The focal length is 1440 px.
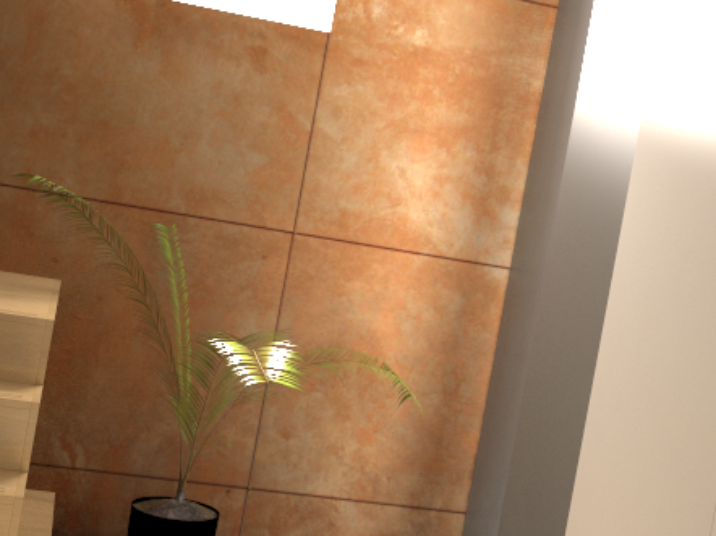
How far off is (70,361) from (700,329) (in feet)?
8.49

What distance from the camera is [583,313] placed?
4165 mm

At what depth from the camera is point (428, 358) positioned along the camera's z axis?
17.1 feet

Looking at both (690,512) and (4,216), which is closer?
(690,512)

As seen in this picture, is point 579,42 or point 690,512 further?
point 579,42

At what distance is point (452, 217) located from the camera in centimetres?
519

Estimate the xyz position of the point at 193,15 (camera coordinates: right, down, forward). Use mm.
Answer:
(-558, -864, 4953)

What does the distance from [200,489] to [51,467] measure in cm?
51

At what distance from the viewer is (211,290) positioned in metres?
5.06

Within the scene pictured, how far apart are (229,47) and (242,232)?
0.64 meters

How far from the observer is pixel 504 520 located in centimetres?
445

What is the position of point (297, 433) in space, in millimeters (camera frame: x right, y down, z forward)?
(-211, 585, 5166)

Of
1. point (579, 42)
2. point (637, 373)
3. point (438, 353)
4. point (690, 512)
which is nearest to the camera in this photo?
point (690, 512)

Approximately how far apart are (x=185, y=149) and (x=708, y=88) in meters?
2.25

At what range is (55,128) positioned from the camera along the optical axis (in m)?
4.92

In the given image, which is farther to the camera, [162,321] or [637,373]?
[162,321]

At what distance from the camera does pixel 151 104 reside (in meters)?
4.96

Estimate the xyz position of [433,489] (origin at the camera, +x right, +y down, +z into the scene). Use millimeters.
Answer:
(278, 811, 5279)

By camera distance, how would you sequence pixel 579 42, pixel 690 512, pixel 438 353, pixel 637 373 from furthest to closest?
1. pixel 438 353
2. pixel 579 42
3. pixel 637 373
4. pixel 690 512

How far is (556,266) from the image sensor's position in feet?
14.3

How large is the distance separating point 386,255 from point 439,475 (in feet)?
2.75

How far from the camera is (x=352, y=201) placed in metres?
5.12

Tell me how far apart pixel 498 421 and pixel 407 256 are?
26.5 inches
